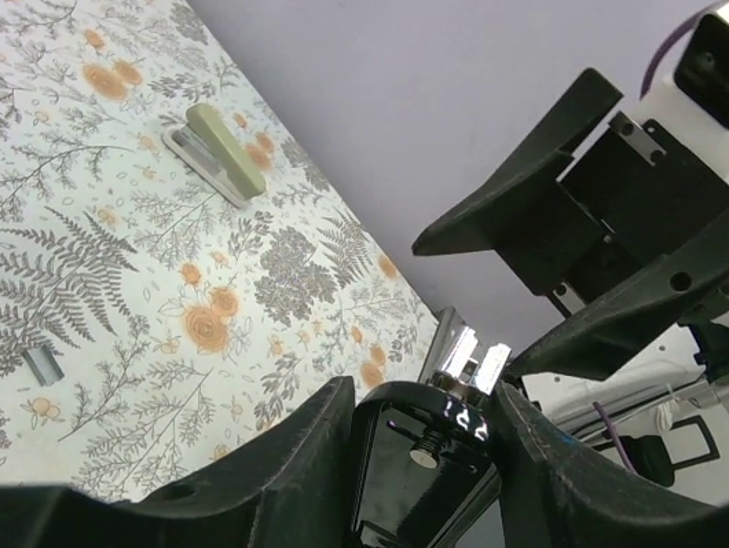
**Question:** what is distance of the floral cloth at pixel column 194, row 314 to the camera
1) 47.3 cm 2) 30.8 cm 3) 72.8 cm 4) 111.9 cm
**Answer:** 1

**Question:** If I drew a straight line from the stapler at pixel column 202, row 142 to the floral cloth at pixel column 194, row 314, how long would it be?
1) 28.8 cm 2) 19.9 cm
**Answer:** 2

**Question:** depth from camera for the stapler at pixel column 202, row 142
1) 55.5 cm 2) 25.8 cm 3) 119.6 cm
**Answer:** 1

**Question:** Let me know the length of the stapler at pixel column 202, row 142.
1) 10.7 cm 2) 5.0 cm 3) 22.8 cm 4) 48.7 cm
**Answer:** 1

